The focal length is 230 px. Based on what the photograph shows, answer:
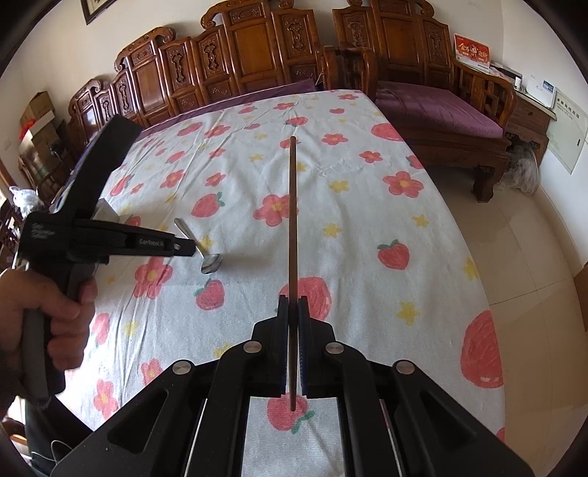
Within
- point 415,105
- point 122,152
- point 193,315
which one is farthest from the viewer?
point 415,105

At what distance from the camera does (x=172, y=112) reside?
1.082 m

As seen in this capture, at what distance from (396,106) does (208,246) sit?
759 millimetres

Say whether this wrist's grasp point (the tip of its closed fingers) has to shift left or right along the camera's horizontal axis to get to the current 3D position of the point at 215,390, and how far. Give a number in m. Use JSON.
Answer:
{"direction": "left", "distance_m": 0.025}

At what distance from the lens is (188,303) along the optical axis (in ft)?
0.712

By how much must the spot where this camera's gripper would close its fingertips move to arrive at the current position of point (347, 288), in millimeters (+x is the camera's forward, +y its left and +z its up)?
(72, -49, -1)

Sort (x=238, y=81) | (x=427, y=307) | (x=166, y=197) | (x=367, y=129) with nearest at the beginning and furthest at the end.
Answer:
(x=427, y=307), (x=166, y=197), (x=367, y=129), (x=238, y=81)

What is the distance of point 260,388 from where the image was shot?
0.065 m

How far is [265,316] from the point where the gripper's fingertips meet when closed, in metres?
0.078

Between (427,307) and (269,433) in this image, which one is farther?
(427,307)

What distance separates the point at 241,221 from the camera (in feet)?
0.893

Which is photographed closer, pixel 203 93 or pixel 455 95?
pixel 455 95

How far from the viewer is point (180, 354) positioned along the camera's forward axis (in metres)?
0.185

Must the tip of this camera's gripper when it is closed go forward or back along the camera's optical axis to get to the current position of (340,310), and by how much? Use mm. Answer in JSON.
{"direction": "forward", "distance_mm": 61}

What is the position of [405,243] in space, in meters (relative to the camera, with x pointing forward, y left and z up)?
(0.217, -0.119, 0.004)

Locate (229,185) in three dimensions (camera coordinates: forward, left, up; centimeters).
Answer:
(32.1, 9.4, 9.2)

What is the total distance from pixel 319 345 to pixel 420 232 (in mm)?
197

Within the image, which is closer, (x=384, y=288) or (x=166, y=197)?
(x=384, y=288)

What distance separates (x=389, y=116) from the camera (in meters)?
0.626

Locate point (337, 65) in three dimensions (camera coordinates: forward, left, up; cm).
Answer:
(51.4, -13.5, 55.3)

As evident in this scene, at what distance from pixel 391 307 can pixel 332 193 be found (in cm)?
15.7

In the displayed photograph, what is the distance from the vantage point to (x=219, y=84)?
98.7 centimetres

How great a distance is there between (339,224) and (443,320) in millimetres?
149

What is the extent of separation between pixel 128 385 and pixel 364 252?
11.77 inches

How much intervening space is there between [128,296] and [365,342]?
28.3 centimetres

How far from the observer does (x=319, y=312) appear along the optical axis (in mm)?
193

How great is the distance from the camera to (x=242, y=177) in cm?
32.9
